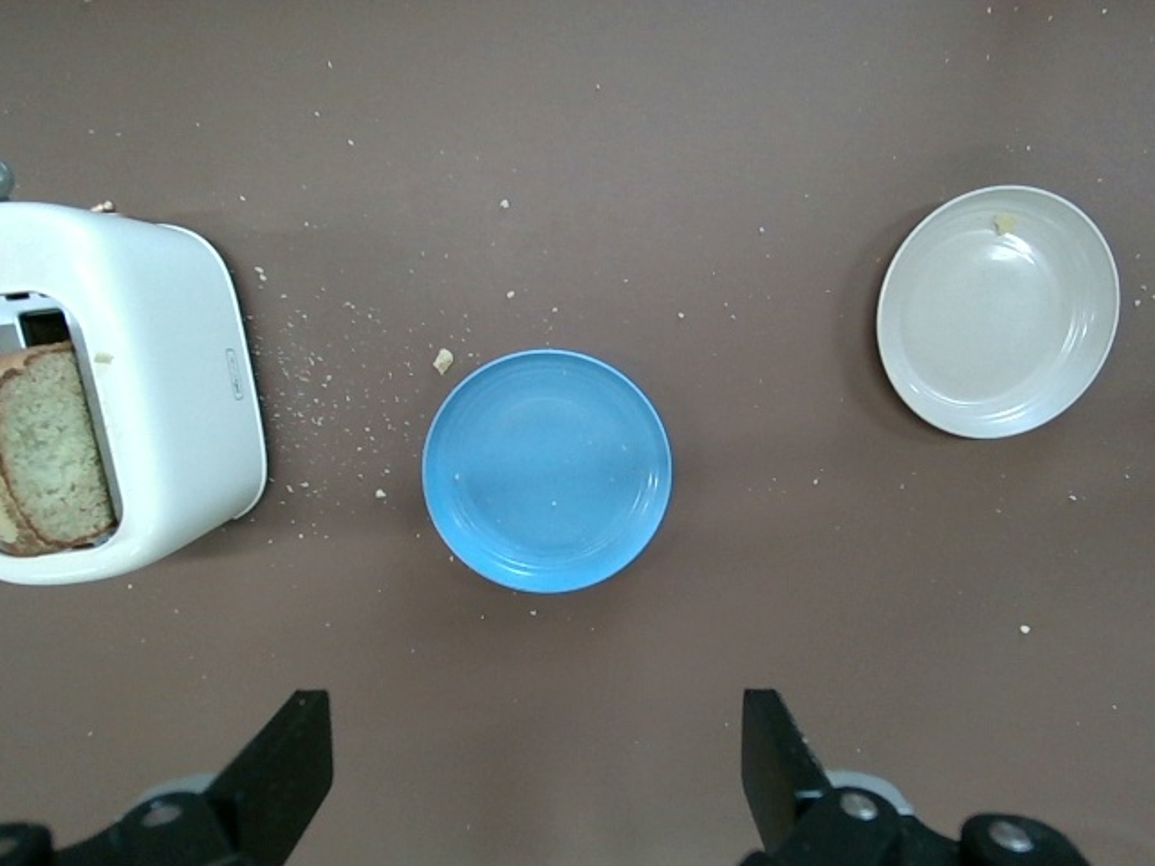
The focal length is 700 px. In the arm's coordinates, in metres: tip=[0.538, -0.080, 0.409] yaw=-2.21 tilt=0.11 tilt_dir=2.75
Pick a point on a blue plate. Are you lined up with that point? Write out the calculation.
Blue plate: pixel (547, 469)
Spot straight below the gripper: (556, 418)
Gap right in the picture ≈ -0.008 m
Gap up in the picture ≈ -0.043 m
Picture right, in the arm's axes = (cos(yaw), sin(yaw)) = (cos(-2.21), sin(-2.21)) = (-0.597, -0.803)
Picture up, in the arm's axes = (-sin(yaw), cos(yaw)) = (0.803, -0.597)
Move = gap right × picture right + gap up × picture up = -0.008 × (-0.597, -0.803) + (-0.043) × (0.803, -0.597) = (-0.030, 0.032) m
Goal = tip + move = (0.538, -0.080) + (-0.030, 0.032) = (0.508, -0.048) m
Distance to move = √((-0.030)² + 0.032²) = 0.044 m
Lined up (within 0.02 m)? 0.044 ≥ 0.02, so no
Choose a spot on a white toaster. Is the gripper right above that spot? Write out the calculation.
White toaster: pixel (141, 296)
Spot straight below the gripper: (556, 418)
Gap right in the picture ≈ -0.245 m
Gap up in the picture ≈ 0.101 m
Picture right, in the arm's axes = (cos(yaw), sin(yaw)) = (cos(-2.21), sin(-2.21)) = (-0.597, -0.803)
Picture up, in the arm's axes = (-sin(yaw), cos(yaw)) = (0.803, -0.597)
Move = gap right × picture right + gap up × picture up = -0.245 × (-0.597, -0.803) + 0.101 × (0.803, -0.597) = (0.227, 0.136) m
Goal = tip + move = (0.538, -0.080) + (0.227, 0.136) = (0.765, 0.056) m
Distance to move = √(0.227² + 0.136²) = 0.265 m
Lined up (within 0.02 m)? 0.265 ≥ 0.02, so no
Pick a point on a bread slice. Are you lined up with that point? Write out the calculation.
Bread slice: pixel (55, 486)
Spot straight below the gripper: (556, 418)
Gap right in the picture ≈ -0.293 m
Gap up in the picture ≈ -0.007 m
Picture right, in the arm's axes = (cos(yaw), sin(yaw)) = (cos(-2.21), sin(-2.21)) = (-0.597, -0.803)
Picture up, in the arm's axes = (-sin(yaw), cos(yaw)) = (0.803, -0.597)
Move = gap right × picture right + gap up × picture up = -0.293 × (-0.597, -0.803) + (-0.007) × (0.803, -0.597) = (0.169, 0.239) m
Goal = tip + move = (0.538, -0.080) + (0.169, 0.239) = (0.707, 0.159) m
Distance to move = √(0.169² + 0.239²) = 0.293 m
Lined up (within 0.02 m)? 0.293 ≥ 0.02, so no
